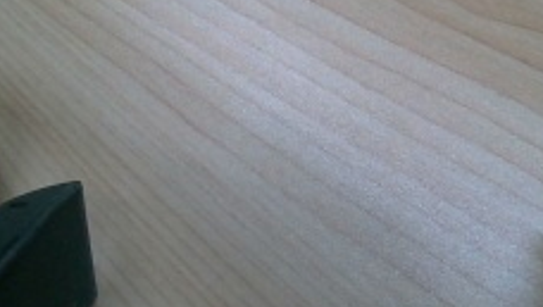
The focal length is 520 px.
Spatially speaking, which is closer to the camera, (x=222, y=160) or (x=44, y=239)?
(x=44, y=239)

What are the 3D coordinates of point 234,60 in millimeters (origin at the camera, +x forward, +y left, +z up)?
(155, 11, 28)

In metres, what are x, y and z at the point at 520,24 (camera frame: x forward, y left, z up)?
(0.159, -0.078, 0.040)

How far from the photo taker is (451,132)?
14.1 centimetres

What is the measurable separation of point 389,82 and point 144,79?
0.234ft

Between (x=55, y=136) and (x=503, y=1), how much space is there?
0.467 ft

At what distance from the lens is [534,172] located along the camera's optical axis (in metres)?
0.134

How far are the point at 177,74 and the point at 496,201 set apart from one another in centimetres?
9.5

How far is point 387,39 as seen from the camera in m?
0.157

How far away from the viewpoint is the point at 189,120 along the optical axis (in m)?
0.146

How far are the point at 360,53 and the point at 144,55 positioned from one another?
0.065 m

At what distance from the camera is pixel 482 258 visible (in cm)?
12.3

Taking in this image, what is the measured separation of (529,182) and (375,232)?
0.143 feet

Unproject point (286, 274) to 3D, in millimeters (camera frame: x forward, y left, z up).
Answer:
(123, -4, -29)

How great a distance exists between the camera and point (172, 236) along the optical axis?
0.423 ft

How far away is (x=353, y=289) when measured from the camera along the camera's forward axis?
121 millimetres

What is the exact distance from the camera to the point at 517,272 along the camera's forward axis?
0.397 feet

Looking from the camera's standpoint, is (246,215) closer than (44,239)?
No

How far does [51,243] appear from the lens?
79 millimetres

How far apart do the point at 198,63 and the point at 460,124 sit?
78 millimetres
